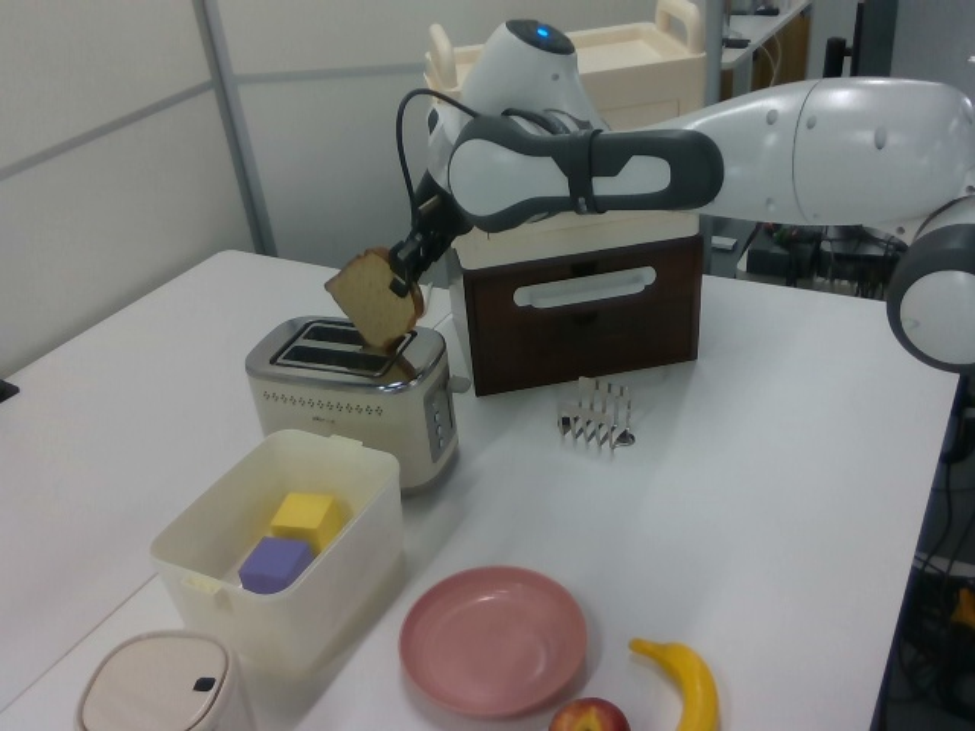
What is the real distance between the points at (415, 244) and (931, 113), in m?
0.538
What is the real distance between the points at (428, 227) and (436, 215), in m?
0.019
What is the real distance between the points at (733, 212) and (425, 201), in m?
0.367
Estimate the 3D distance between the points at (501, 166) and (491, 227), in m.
0.063
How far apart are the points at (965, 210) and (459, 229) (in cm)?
51.1
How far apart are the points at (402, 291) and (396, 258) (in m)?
0.094
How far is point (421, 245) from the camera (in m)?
1.010
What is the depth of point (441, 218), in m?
0.985
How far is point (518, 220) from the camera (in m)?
0.810
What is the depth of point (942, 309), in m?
0.602
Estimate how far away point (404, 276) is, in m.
1.040
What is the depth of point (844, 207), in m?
0.680
